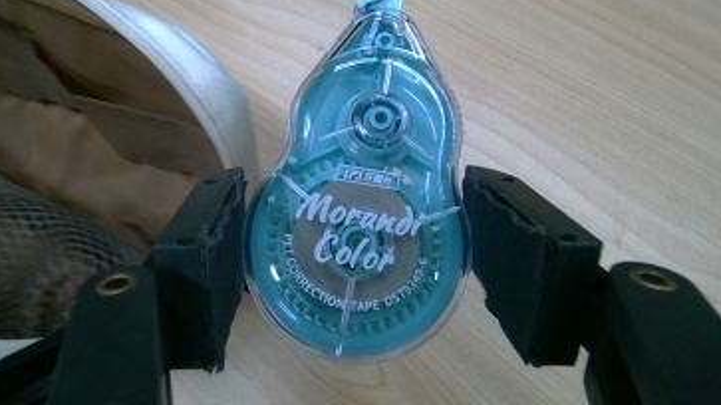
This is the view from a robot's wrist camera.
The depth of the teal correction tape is 8.2 cm.
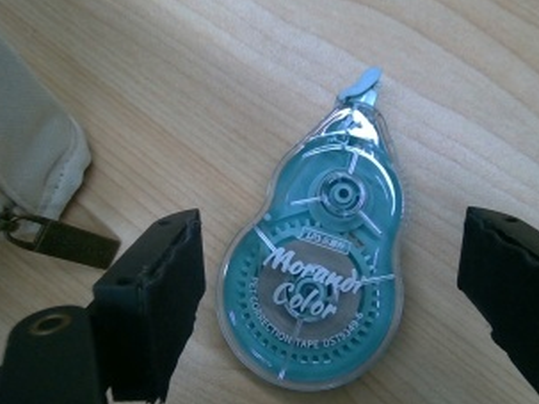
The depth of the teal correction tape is 10.8 cm.
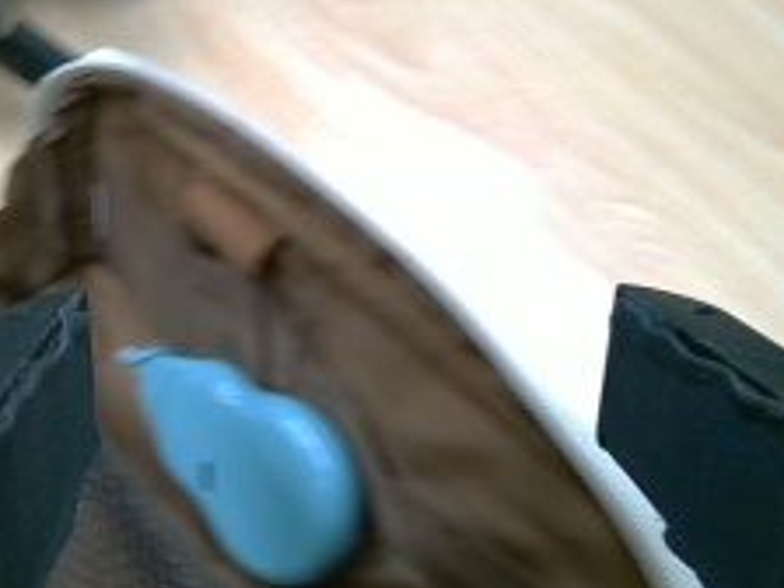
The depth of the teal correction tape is 19.7 cm.
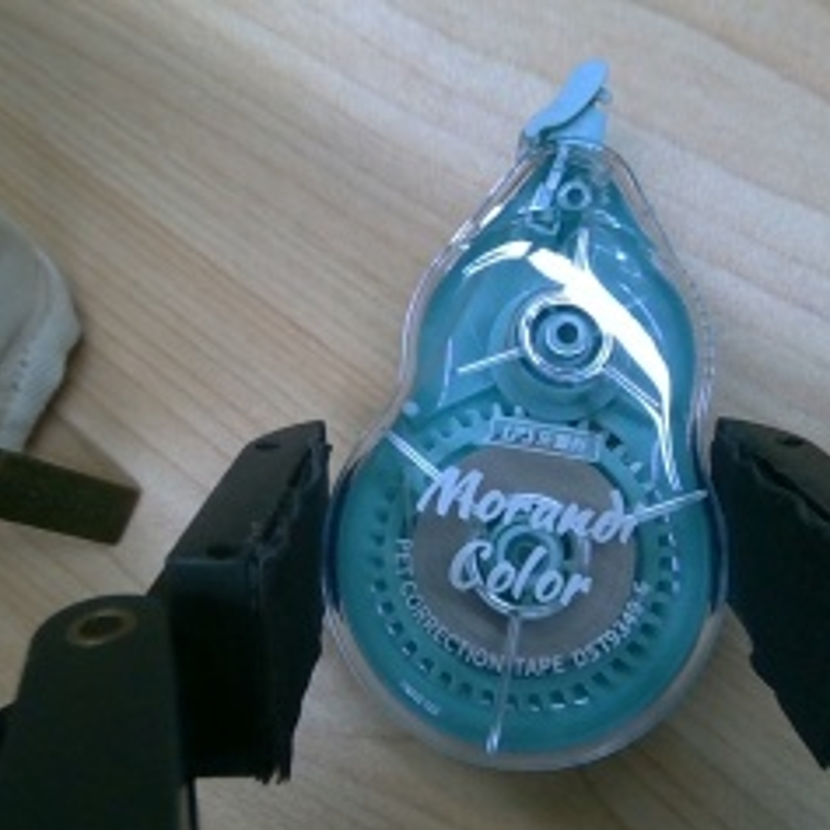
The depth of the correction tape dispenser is 8.2 cm.
